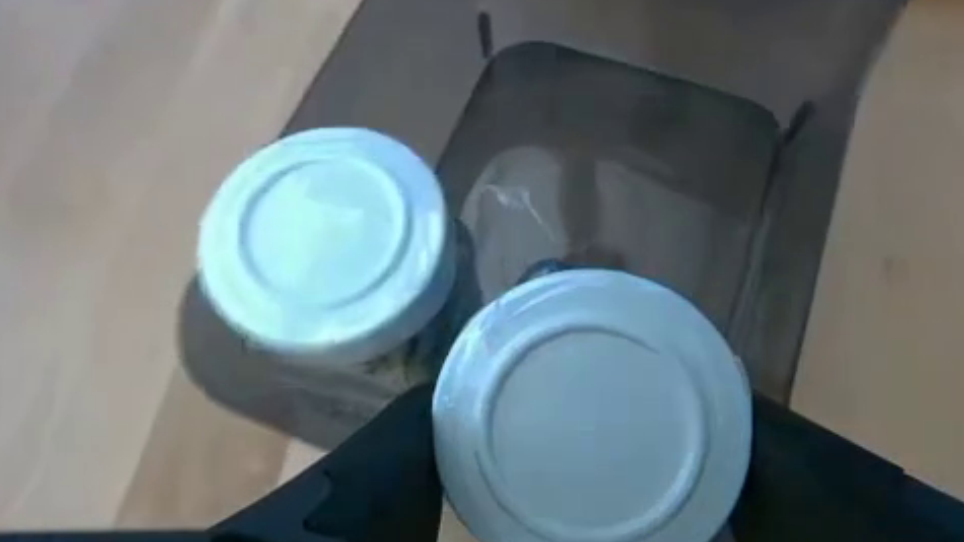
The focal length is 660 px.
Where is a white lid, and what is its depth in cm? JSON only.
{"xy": [591, 431], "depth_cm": 8.9}
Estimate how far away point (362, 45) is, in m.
0.268
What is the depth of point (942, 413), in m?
0.211
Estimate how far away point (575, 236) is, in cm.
22.2
